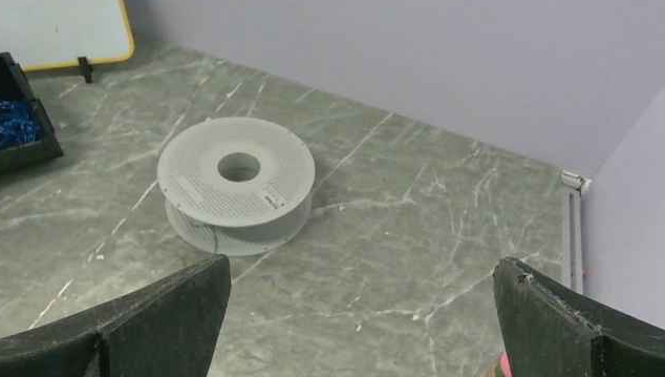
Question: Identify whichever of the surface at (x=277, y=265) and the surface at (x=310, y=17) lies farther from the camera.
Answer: surface at (x=310, y=17)

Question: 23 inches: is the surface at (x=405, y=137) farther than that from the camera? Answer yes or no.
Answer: yes

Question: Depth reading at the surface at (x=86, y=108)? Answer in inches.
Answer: 29.9

